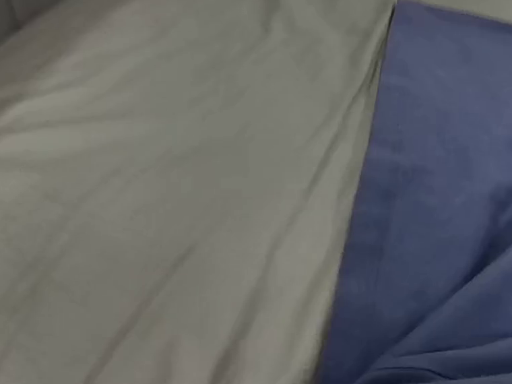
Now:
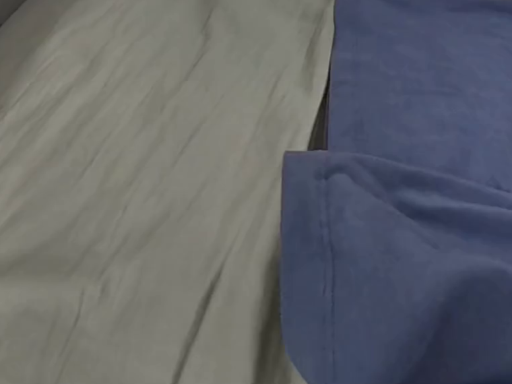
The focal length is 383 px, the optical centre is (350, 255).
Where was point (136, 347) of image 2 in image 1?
[150, 234]
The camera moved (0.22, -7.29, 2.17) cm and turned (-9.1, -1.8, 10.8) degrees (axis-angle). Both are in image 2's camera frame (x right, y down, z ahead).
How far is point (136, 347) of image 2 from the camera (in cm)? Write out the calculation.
In image 1: (150, 234)
Lens distortion: too large to triangulate
Depth by eye ~ 18.2 cm
